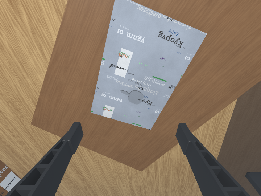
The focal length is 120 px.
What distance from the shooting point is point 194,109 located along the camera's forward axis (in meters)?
0.252

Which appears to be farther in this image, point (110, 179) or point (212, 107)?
point (110, 179)

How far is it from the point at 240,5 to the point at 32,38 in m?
0.327

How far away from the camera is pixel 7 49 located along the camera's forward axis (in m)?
0.206

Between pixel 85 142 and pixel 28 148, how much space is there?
0.179m

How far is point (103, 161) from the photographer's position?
357mm

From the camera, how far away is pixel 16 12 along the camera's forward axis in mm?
178

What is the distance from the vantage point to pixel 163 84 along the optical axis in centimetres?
21.3

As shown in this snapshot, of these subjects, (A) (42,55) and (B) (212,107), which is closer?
(A) (42,55)

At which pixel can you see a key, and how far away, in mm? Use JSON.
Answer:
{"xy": [134, 96], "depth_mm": 224}

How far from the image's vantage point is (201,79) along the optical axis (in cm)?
21.9

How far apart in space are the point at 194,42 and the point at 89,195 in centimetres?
62.4

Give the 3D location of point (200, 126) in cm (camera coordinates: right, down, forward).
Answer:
(16.8, 6.8, 27.4)

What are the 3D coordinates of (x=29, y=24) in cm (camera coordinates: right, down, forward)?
(-16.2, -11.8, 18.5)

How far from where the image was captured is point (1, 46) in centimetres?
20.3

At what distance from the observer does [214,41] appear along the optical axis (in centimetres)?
18.7

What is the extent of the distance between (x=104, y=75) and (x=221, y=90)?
0.749 ft

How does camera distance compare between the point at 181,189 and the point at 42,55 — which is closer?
the point at 42,55

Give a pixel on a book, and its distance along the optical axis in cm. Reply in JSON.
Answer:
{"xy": [142, 62], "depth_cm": 19.6}
